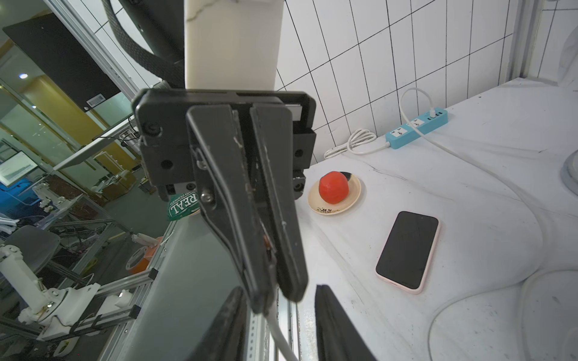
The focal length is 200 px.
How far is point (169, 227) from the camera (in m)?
0.925
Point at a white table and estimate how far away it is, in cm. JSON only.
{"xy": [467, 241], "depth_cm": 36.0}
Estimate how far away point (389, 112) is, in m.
0.684
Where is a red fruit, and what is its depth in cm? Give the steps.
Location: (334, 194)
Endpoints: (319, 194), (347, 180)
Size in pixels = sqrt((347 - 319)^2 + (194 - 180)^2) = 31 px
Real size ≈ 8.1 cm
Distance = focal length * real size / size in pixels = 200 * 8.1 / 31 = 52.3 cm
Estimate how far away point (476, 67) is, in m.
0.605
